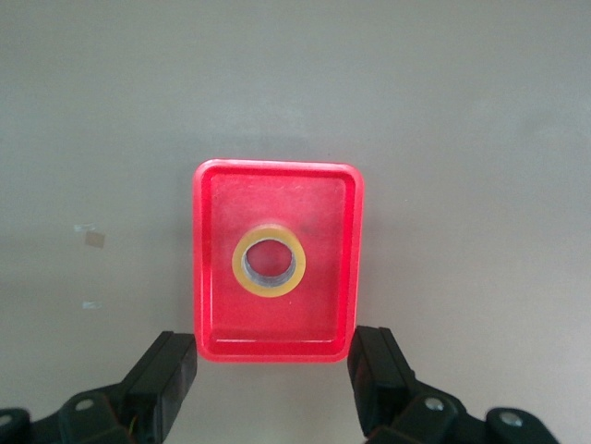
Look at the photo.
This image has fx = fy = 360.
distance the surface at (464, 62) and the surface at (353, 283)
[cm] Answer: 39.8 cm
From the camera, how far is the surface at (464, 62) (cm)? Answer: 56.8 cm
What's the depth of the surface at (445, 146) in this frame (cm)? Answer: 58.7 cm
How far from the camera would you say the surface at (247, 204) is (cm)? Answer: 58.3 cm
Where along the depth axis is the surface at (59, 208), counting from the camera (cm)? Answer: 56.6 cm
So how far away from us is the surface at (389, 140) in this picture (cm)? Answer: 58.1 cm
